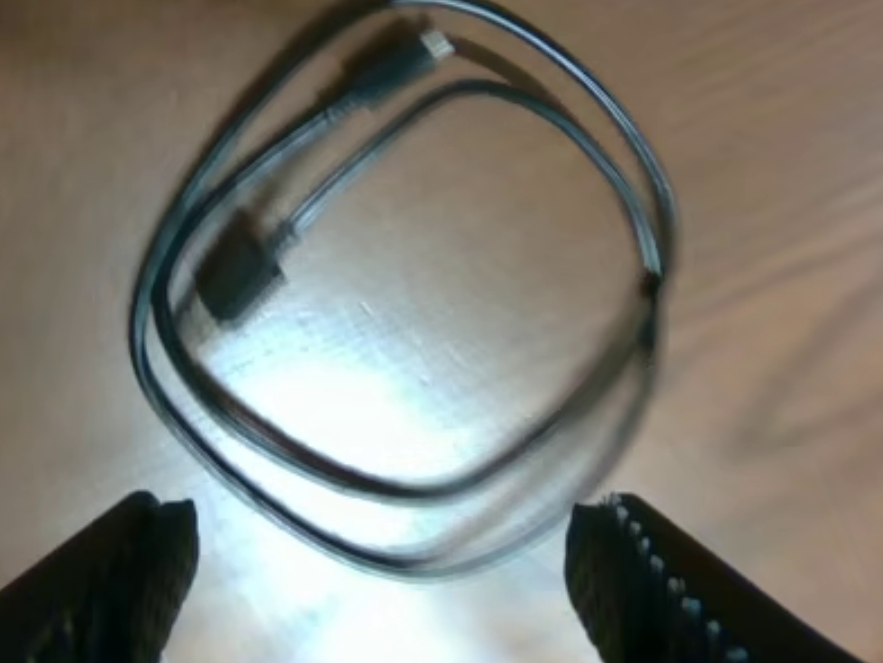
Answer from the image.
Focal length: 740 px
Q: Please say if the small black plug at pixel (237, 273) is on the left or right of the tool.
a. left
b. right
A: a
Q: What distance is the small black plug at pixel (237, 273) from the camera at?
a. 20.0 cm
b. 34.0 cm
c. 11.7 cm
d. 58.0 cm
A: a
